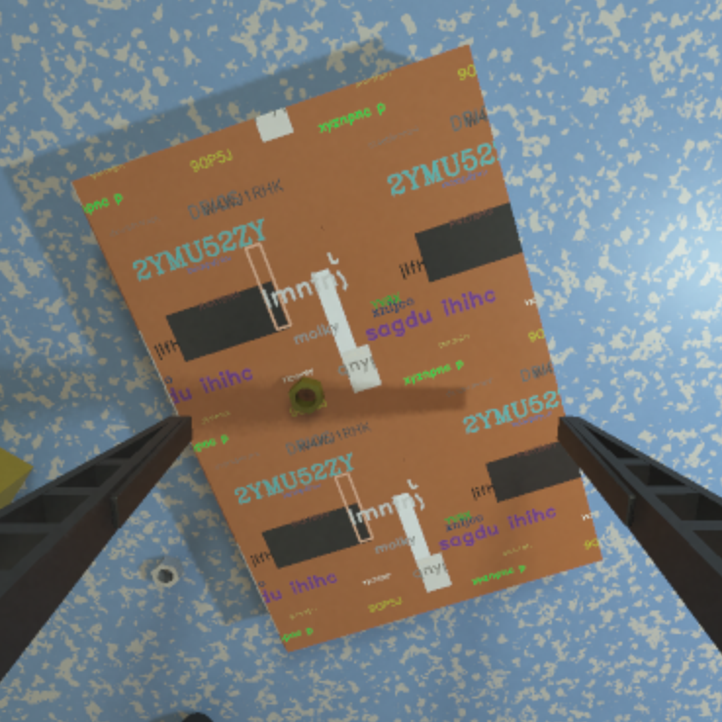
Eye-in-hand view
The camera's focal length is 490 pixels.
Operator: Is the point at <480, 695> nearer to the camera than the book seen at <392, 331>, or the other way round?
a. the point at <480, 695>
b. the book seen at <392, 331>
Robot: b. the book seen at <392, 331>
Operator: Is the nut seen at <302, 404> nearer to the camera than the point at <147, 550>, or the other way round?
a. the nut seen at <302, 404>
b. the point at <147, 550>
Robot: a. the nut seen at <302, 404>
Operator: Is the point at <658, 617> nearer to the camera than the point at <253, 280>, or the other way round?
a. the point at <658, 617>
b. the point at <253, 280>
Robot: b. the point at <253, 280>
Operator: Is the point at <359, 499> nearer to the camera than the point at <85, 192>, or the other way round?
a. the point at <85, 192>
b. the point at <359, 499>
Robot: a. the point at <85, 192>
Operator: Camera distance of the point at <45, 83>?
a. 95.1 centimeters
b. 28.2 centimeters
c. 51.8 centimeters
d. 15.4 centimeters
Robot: d. 15.4 centimeters
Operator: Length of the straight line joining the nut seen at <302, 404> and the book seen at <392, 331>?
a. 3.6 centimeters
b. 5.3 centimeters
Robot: a. 3.6 centimeters
